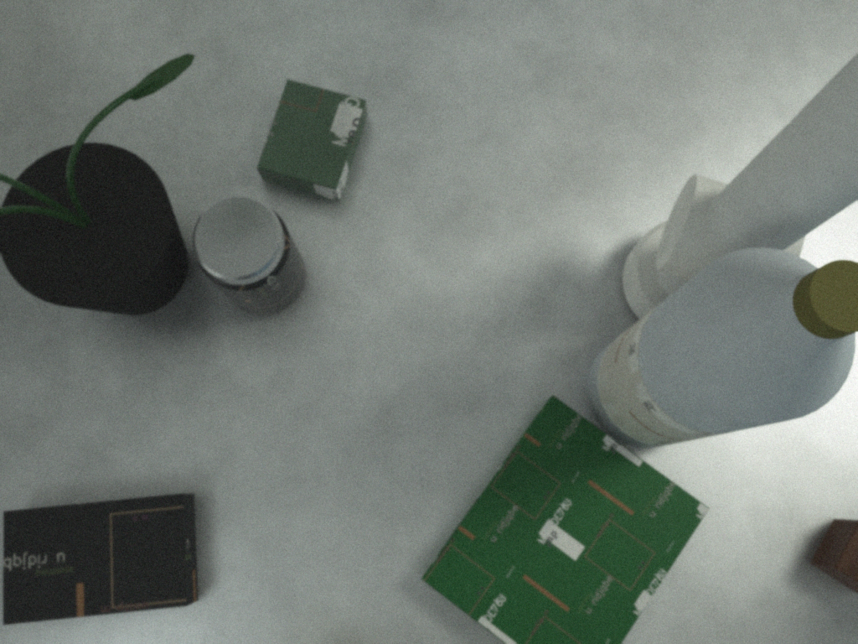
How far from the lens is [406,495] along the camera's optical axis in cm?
61.9

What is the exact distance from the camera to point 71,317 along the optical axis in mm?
645

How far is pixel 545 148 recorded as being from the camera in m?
0.677

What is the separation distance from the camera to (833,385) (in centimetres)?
38.9

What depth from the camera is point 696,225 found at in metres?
0.513

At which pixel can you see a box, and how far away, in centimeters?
[312, 140], 64.7 centimeters

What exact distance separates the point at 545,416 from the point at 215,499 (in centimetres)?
25.4

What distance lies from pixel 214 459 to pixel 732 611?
0.399 m

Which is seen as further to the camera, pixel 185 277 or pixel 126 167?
pixel 185 277

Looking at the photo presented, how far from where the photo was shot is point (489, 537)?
0.587m

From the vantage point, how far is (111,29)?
0.695 metres

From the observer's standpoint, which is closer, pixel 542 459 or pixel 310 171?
pixel 542 459

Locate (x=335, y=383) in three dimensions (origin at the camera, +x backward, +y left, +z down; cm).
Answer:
(-63.6, 7.2, 4.7)

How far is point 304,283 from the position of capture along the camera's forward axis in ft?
2.114

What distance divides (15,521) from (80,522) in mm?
46

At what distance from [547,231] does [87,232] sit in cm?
34.2

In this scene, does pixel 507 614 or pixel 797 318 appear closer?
pixel 797 318

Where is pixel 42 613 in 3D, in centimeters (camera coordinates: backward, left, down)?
(-56.9, 26.7, 20.1)
